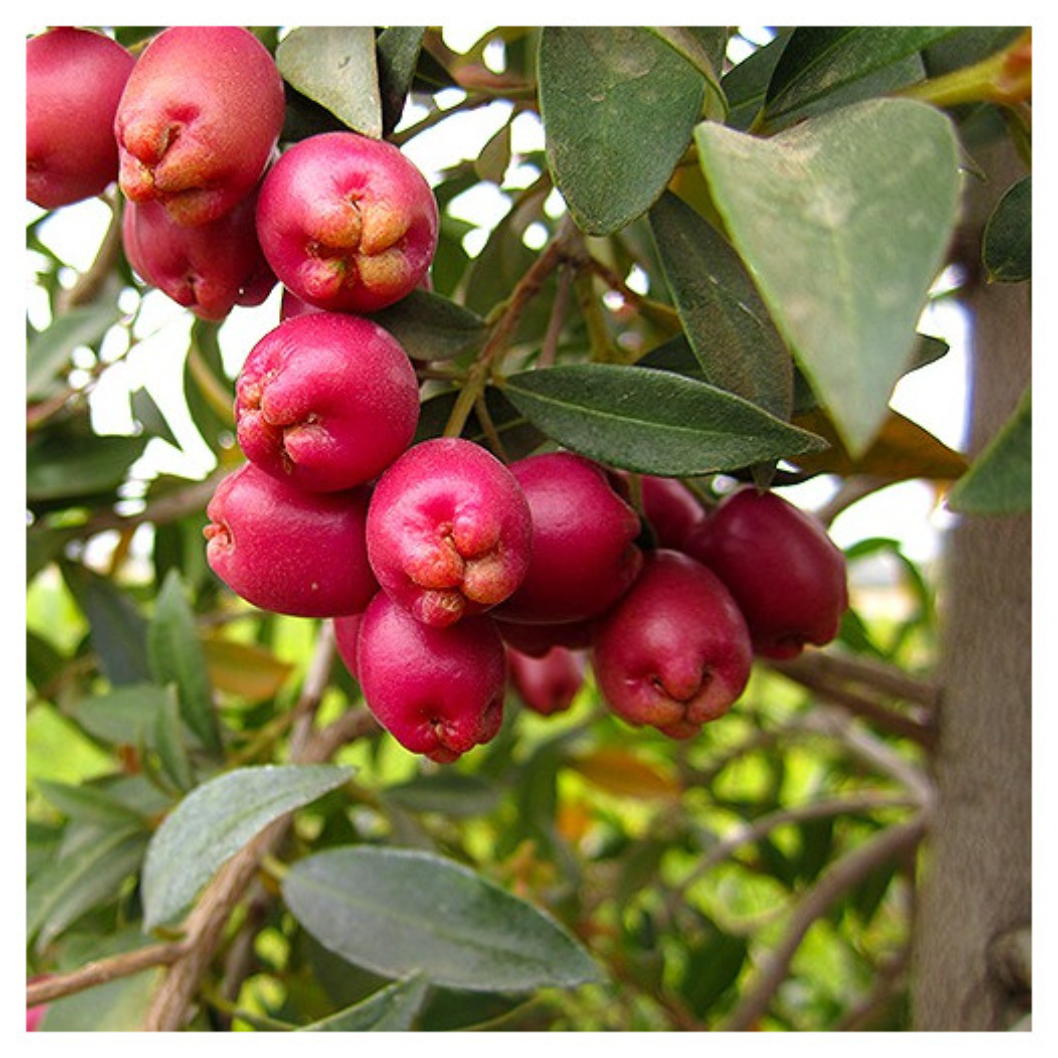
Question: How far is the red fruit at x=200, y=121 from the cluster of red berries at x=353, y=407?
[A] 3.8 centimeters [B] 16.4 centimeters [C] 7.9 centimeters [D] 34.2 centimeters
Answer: A

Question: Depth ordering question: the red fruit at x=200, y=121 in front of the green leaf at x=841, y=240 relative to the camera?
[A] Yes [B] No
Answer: B

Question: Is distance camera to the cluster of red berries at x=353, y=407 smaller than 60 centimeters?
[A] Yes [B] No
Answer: A

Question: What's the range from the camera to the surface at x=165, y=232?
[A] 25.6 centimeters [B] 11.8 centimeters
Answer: A

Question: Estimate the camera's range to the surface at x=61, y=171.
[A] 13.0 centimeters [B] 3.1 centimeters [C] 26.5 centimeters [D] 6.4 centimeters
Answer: C

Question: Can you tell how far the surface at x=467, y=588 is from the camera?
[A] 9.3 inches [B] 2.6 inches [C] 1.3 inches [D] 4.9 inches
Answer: A

